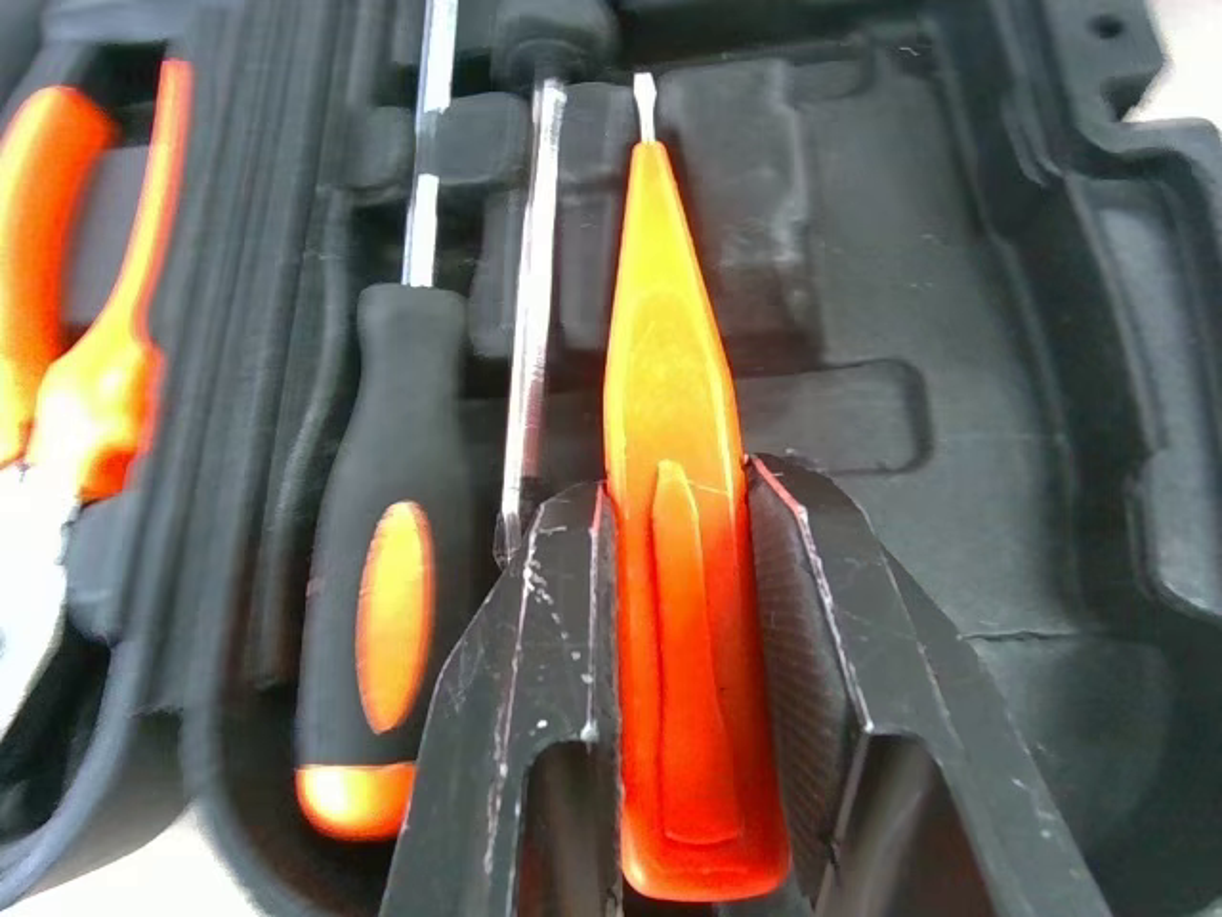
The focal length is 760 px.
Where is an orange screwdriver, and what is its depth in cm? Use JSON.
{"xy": [701, 822], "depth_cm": 7.8}
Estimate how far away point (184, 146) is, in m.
0.133
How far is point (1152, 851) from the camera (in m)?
0.084
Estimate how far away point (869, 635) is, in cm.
6.2
